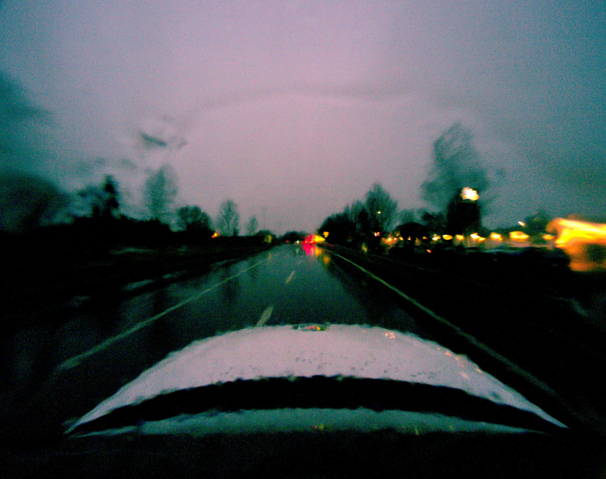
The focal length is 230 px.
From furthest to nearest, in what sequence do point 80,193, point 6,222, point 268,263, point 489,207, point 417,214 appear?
1. point 268,263
2. point 80,193
3. point 6,222
4. point 417,214
5. point 489,207

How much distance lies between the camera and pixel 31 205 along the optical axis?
23096 mm

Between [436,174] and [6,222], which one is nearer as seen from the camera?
[436,174]

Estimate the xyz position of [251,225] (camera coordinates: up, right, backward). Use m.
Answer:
(2.60, -11.41, -46.37)

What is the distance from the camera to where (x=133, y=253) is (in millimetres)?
41530

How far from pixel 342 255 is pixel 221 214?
63.7ft

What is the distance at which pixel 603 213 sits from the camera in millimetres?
24197

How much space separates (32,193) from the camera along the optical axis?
21110 millimetres

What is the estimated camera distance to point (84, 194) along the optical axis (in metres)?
31.9

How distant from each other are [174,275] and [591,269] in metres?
27.7

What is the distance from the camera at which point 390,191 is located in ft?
72.3

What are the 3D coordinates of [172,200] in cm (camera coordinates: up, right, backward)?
(268, -971, -1629)

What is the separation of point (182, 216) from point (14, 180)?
1845cm

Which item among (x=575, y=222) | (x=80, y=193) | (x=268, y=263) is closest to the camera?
(x=575, y=222)

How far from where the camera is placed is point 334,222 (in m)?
44.1

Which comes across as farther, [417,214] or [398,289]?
[417,214]

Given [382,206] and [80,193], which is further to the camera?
[80,193]

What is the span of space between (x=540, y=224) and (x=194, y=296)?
189ft

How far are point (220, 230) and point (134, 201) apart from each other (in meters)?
15.9

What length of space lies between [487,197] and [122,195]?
43596 millimetres

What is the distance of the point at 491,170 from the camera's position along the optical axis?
30.7ft

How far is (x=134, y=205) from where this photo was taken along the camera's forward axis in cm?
1520

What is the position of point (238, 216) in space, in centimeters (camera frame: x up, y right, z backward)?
(299, -977, -3213)
